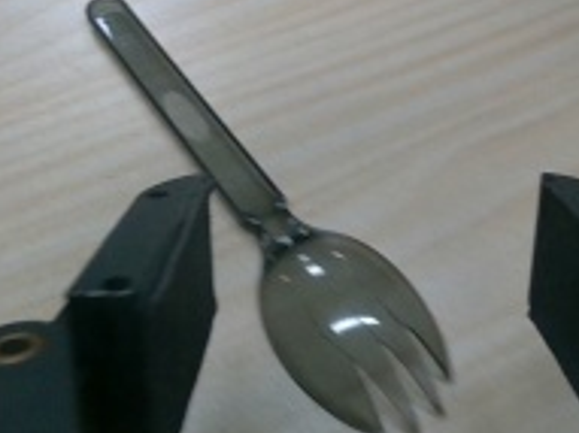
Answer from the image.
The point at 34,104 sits 167 mm from the camera.
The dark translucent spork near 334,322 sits 135 mm from the camera.
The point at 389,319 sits 135 mm from the camera.
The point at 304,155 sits 158 mm from the camera.
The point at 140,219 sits 87 mm from the camera.
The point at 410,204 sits 151 mm from the camera.
